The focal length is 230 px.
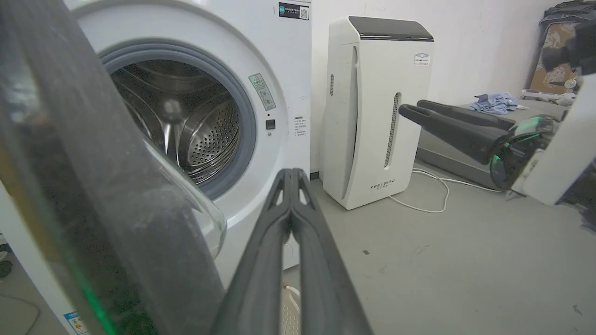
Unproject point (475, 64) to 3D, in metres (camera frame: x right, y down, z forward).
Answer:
(1.202, -0.658, 1.459)

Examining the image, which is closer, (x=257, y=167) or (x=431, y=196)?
(x=257, y=167)

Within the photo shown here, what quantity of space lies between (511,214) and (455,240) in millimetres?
375

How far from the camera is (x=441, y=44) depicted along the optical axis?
126.0cm

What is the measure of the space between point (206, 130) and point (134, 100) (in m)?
0.228

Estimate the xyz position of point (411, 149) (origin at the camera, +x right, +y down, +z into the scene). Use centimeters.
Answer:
(51.4, -6.2, 99.9)

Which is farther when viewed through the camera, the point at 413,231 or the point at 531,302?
the point at 413,231

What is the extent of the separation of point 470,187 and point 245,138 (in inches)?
48.78

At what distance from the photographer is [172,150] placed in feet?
2.564

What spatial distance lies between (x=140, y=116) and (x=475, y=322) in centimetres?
111.2

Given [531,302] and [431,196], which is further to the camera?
[431,196]

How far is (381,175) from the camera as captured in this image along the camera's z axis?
0.982 meters

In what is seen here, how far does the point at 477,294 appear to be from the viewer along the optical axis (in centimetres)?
63.5

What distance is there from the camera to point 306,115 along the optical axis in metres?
0.526

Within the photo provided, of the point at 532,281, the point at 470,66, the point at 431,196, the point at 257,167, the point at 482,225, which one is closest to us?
the point at 257,167

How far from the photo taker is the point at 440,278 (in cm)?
69.0

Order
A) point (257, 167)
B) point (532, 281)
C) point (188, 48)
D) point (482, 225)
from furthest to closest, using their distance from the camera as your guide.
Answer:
point (482, 225) → point (532, 281) → point (257, 167) → point (188, 48)

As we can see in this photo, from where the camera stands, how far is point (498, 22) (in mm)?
1390

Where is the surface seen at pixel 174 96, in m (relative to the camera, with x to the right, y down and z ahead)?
(-0.392, -0.217, 0.728)

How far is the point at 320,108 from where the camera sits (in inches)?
43.99

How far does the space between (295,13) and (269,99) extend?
0.175m

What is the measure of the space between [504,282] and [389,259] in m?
0.344

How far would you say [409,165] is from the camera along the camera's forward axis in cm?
104.5
